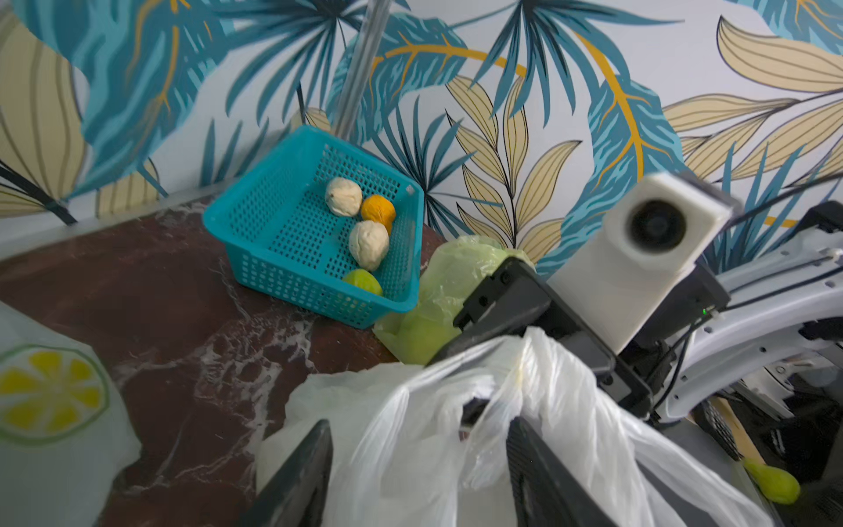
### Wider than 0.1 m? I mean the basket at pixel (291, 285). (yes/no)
yes

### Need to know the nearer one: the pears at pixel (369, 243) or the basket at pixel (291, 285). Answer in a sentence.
In the comparison between the pears at pixel (369, 243) and the basket at pixel (291, 285), the closer to the camera is the basket.

